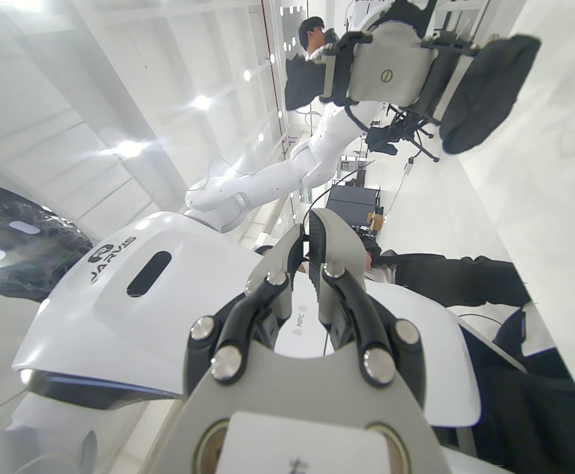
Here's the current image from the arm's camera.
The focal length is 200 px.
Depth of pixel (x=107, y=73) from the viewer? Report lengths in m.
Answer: 2.897 m
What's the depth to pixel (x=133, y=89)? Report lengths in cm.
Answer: 317.8 cm
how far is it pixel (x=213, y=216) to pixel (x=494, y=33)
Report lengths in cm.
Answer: 254.8 cm
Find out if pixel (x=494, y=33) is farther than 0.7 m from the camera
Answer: yep
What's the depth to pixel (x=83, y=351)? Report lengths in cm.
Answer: 23.5 cm
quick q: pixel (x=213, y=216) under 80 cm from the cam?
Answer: yep
